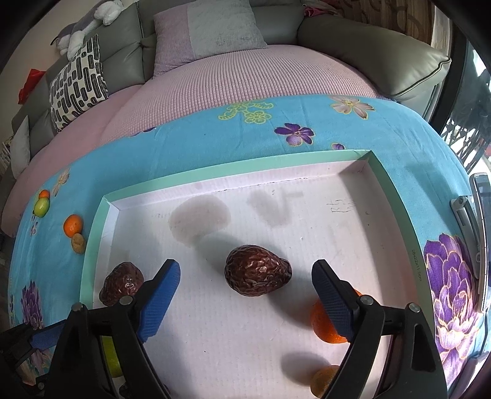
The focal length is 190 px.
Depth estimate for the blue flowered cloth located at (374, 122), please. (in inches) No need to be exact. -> 8
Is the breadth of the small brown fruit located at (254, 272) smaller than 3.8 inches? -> Yes.
